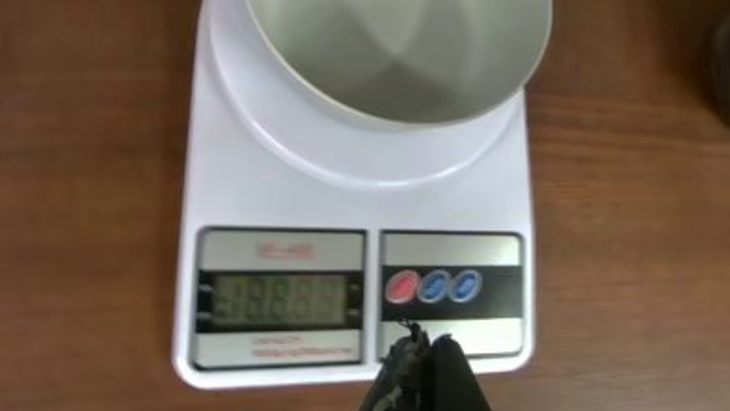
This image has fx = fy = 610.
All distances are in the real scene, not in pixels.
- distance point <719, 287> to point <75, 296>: 319mm
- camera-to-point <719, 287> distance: 322mm
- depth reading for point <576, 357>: 296mm
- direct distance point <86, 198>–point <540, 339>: 214mm
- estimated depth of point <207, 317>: 249mm
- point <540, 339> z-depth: 294mm
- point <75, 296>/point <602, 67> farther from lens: point <602, 67>
